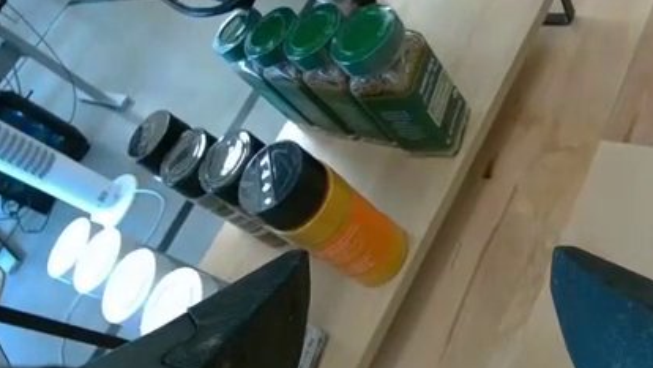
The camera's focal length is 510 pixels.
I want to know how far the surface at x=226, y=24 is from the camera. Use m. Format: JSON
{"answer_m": 0.401}

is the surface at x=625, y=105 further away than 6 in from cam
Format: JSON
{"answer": true}

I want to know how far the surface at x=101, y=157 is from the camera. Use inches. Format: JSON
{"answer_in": 112.4}

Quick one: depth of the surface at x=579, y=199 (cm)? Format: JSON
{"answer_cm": 32.1}

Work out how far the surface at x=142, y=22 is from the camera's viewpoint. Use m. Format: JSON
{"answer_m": 3.525}

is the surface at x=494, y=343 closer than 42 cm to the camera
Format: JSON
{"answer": true}

